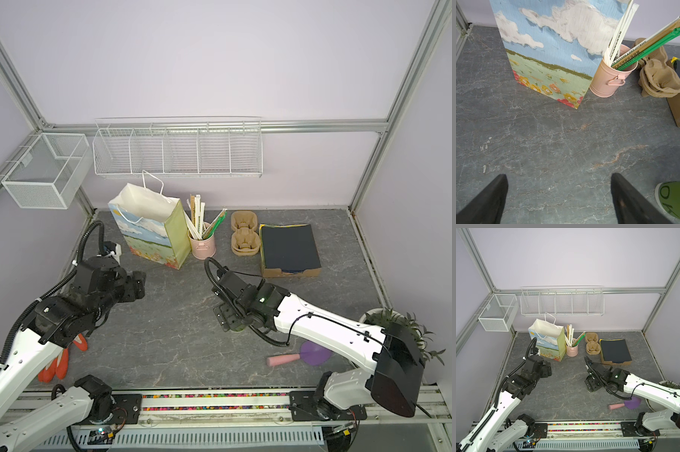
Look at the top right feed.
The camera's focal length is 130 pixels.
Q: how far ahead along the gripper direction is the pink bucket located at (607, 81)
Roughly is fine.
A: 273 mm
Q: To line the hand up with the pink bucket located at (607, 81), how far left or right, and how far up or down? Roughly is fine.
A: right 142 mm, up 0 mm
